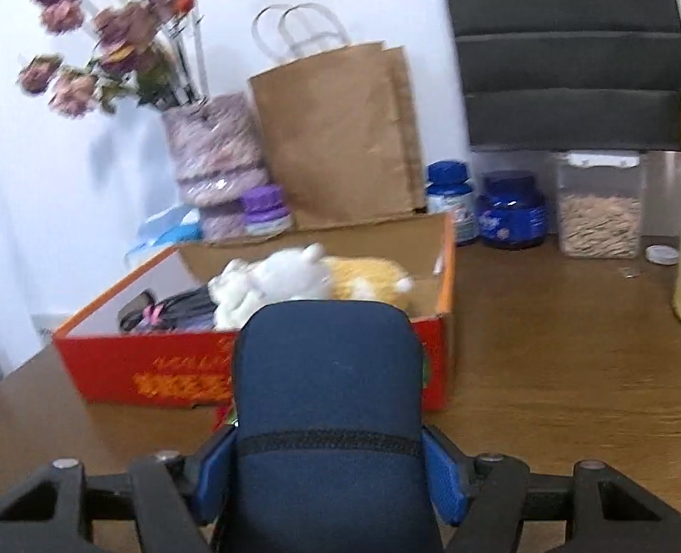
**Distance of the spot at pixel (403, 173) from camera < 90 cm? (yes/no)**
Yes

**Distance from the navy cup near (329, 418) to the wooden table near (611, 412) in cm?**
22.4 cm

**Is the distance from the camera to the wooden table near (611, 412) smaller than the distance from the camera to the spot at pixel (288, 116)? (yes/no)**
Yes

